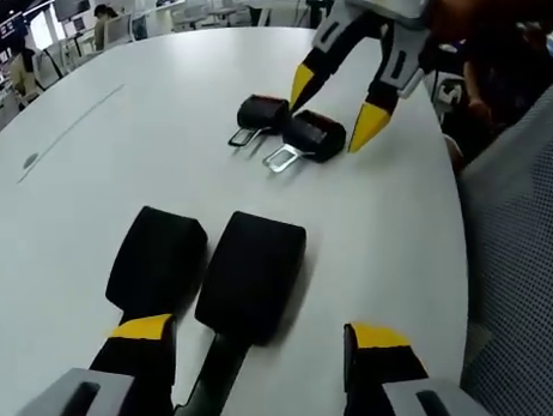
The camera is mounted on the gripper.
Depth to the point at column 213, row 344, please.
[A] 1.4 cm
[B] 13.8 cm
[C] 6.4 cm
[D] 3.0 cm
B

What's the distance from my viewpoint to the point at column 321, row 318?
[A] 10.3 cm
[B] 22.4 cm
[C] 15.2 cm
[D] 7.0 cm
C

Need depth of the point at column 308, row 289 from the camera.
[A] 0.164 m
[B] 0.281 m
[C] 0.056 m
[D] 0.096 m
A

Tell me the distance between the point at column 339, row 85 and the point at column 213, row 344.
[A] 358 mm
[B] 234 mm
A

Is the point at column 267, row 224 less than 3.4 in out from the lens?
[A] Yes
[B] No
B

